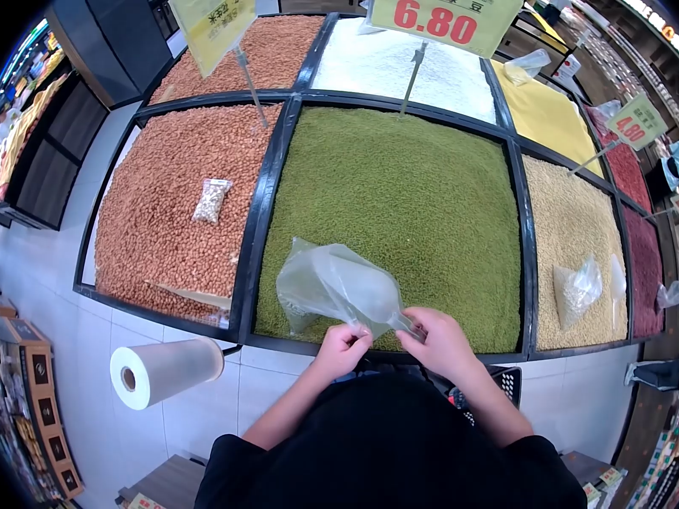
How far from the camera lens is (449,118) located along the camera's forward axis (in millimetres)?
735

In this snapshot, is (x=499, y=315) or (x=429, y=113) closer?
(x=499, y=315)

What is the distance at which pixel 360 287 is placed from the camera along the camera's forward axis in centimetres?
40.7

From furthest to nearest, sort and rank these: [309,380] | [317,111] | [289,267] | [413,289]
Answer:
[317,111] → [413,289] → [289,267] → [309,380]

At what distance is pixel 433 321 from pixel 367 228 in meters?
0.31

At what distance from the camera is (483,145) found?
2.471 feet

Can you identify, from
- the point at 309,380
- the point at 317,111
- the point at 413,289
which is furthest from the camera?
the point at 317,111

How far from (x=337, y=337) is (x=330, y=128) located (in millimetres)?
628

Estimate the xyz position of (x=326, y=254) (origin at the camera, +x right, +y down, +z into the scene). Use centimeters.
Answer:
(-2.0, 0.0, 40.3)

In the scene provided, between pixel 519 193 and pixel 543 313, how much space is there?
1.293ft

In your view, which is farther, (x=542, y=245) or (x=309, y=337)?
(x=542, y=245)

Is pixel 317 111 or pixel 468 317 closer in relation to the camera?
pixel 468 317

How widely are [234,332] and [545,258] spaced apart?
956mm

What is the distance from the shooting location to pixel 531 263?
623 mm

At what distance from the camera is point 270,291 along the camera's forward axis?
24.70 inches

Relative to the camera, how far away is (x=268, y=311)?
0.62 metres

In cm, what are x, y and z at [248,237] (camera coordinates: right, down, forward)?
(-23.6, -4.6, 64.6)

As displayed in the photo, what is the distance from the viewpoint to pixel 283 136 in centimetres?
71.4

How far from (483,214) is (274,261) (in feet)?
1.97

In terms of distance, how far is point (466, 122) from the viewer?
0.74 metres

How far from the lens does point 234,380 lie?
4.173 feet

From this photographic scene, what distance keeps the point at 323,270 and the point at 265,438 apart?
30.9cm

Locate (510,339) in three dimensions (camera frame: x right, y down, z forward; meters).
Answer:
(0.482, 0.238, 0.596)
